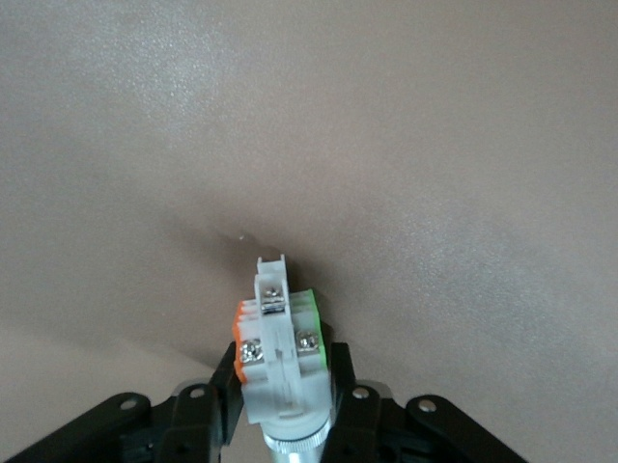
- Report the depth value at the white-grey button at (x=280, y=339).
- 12.3 cm
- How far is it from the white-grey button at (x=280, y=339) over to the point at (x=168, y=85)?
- 10.1 cm
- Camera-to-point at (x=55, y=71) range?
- 13.5 cm
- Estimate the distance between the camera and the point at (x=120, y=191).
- 14.5 cm
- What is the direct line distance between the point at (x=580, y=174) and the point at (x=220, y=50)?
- 15.4 cm
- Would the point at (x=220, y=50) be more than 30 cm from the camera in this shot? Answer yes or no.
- No
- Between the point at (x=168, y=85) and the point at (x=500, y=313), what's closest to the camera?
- The point at (x=168, y=85)
